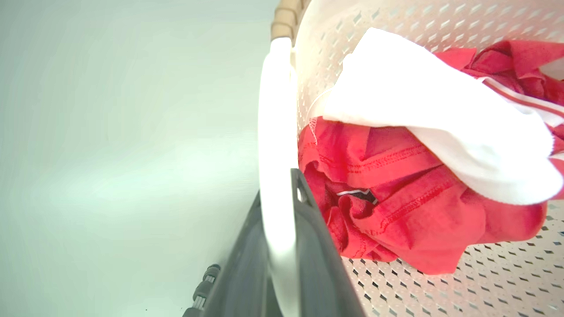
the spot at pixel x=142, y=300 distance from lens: 356 mm.
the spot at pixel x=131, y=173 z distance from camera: 332 mm.
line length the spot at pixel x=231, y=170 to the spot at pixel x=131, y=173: 157 mm.
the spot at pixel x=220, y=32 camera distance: 360 mm.
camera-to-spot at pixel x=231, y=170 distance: 355 mm.
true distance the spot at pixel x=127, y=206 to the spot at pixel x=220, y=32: 325 mm.
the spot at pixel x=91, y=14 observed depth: 329 mm.
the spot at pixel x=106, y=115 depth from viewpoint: 336 mm.
